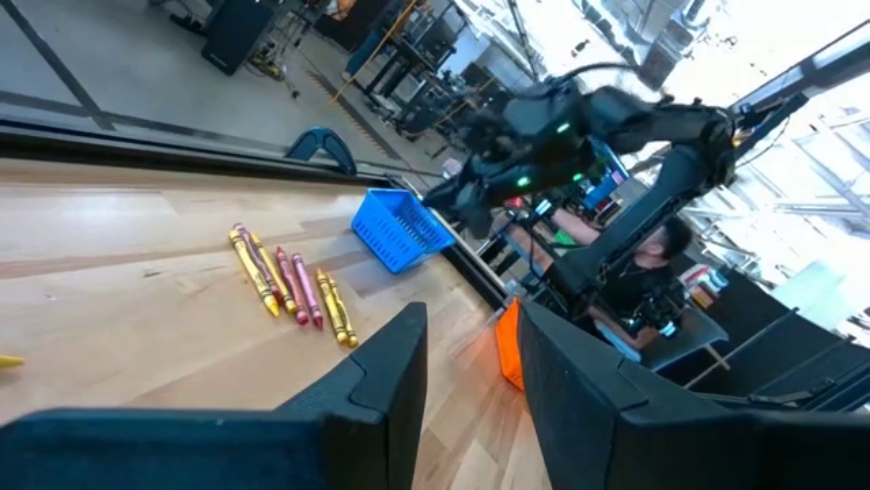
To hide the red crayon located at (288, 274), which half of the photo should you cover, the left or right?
left
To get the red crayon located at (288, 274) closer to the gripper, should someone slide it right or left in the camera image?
right
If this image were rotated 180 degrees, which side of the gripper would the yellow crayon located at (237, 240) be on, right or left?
right
